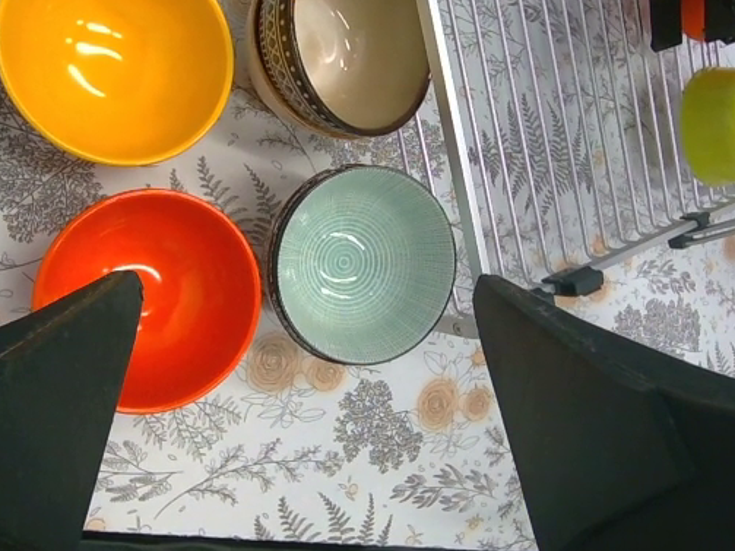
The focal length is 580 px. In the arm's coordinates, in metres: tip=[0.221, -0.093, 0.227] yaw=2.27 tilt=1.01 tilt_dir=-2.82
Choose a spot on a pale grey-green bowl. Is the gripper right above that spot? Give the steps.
Pale grey-green bowl: at (364, 260)
Where the gripper would land: (136, 260)
Error right in the image: about 0.129 m
Error up in the image: about -0.002 m
Image right, in the arm's axes = (cos(yaw), sin(yaw)) = (cos(2.27), sin(2.27)) = (-0.644, 0.765)
Image up, in the arm's axes = (-sin(yaw), cos(yaw)) = (-0.765, -0.644)
Move = error right * image right + error up * image up = 0.129 * (-0.644, 0.765) + (-0.002) * (-0.765, -0.644) = (-0.082, 0.100) m
Goal = tip + move = (0.221, -0.093) + (-0.082, 0.100) = (0.139, 0.007) m
Distance to move = sqrt((-0.082)^2 + 0.100^2) = 0.129 m
Lined up (within 0.02 m)? 0.129 >= 0.02, so no
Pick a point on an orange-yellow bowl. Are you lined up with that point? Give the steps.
Orange-yellow bowl: at (111, 46)
Where the gripper would land: (136, 260)
Error right in the image: about -0.016 m
Error up in the image: about 0.113 m
Image right, in the arm's axes = (cos(yaw), sin(yaw)) = (cos(2.27), sin(2.27)) = (-0.644, 0.765)
Image up, in the arm's axes = (-sin(yaw), cos(yaw)) = (-0.765, -0.644)
Move = error right * image right + error up * image up = -0.016 * (-0.644, 0.765) + 0.113 * (-0.765, -0.644) = (-0.076, -0.085) m
Goal = tip + move = (0.221, -0.093) + (-0.076, -0.085) = (0.145, -0.178) m
Distance to move = sqrt((-0.076)^2 + (-0.085)^2) = 0.114 m
Lined up (within 0.02 m)? 0.114 >= 0.02, so no
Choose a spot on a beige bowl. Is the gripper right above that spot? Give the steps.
Beige bowl: at (345, 24)
Where the gripper would land: (136, 260)
Error right in the image: about 0.116 m
Error up in the image: about 0.141 m
Image right, in the arm's axes = (cos(yaw), sin(yaw)) = (cos(2.27), sin(2.27)) = (-0.644, 0.765)
Image up, in the arm's axes = (-sin(yaw), cos(yaw)) = (-0.765, -0.644)
Move = error right * image right + error up * image up = 0.116 * (-0.644, 0.765) + 0.141 * (-0.765, -0.644) = (-0.183, -0.002) m
Goal = tip + move = (0.221, -0.093) + (-0.183, -0.002) = (0.038, -0.095) m
Distance to move = sqrt((-0.183)^2 + (-0.002)^2) = 0.183 m
Lined up (within 0.02 m)? 0.183 >= 0.02, so no
